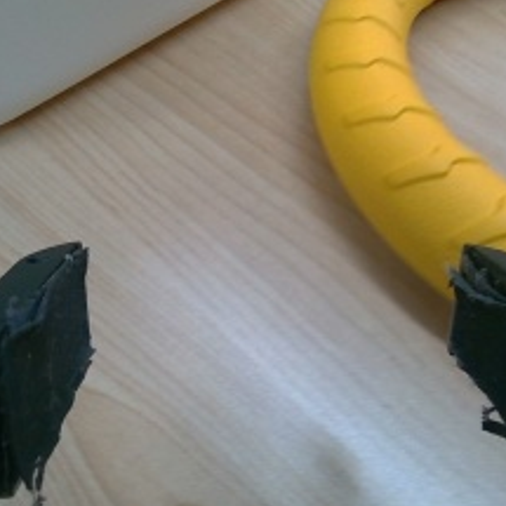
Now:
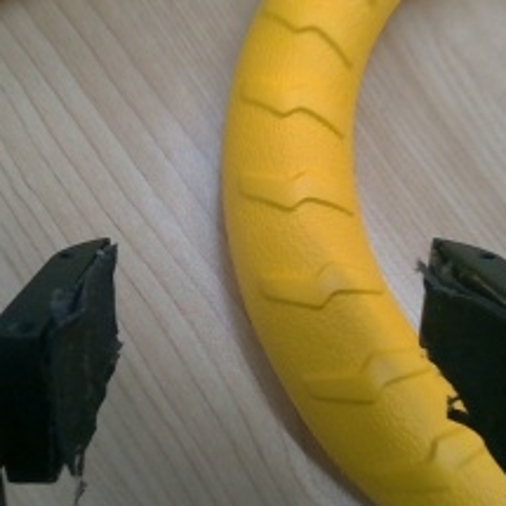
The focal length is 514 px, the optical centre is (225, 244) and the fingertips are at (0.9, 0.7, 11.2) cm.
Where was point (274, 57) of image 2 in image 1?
[344, 38]
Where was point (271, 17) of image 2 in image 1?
[333, 21]
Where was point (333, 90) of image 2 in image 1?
[393, 50]
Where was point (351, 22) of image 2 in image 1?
[392, 14]
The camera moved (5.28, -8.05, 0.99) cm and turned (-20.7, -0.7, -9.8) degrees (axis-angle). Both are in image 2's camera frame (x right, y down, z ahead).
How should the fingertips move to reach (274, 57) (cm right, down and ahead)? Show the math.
Match in image 1: (344, 38)
Lens distortion: small
Without the rotation = (344, 38) rotated by (20.7, 0.7, 9.8) degrees = (442, -194)
Shift in y = -194 - 57 = -251 px
Pixels from centre = -194 - 244 = -438 px
Depth = (focal length · move down - pixels from centre · move ahead) / shift = (514 · (-8.05) - (-438) · 0.99) / (-251) = (-4137.7 - (-433.62)) / (-251) = -3704.08 / (-251) = 14.8 cm
Right of the camera = (x - centre x) · depth / focal length = (274 - 225) · 14.8 / 514 = 1.4 cm
Down from the camera = (y - centre y) · depth / focal length = (57 - 244) · 14.8 / 514 = -5.4 cm
Offset = (right, down, depth) - fingertips = (1.4, -5.4, 14.8) - (0.9, 0.7, 11.2) = (0.5, -6.1, 3.6) cm
Between the fingers? no
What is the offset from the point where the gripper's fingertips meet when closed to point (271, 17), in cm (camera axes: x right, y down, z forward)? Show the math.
Match in image 1: (333, 21)
Lens distortion: small
Without the rotation = (333, 21) rotated by (20.7, 0.7, 9.8) degrees = (435, -223)
Shift in y = -223 - 17 = -240 px
Pixels from centre = -223 - 244 = -467 px
Depth = (focal length · move down - pixels from centre · move ahead) / shift = (514 · (-8.05) - (-467) · 0.99) / (-240) = (-4137.7 - (-462.33)) / (-240) = -3675.37 / (-240) = 15.3 cm
Right of the camera = (x - centre x) · depth / focal length = (271 - 225) · 15.3 / 514 = 1.4 cm
Down from the camera = (y - centre y) · depth / focal length = (17 - 244) · 15.3 / 514 = -6.8 cm
Offset = (right, down, depth) - fingertips = (1.4, -6.8, 15.3) - (0.9, 0.7, 11.2) = (0.5, -7.5, 4.1) cm
Between the fingers? no
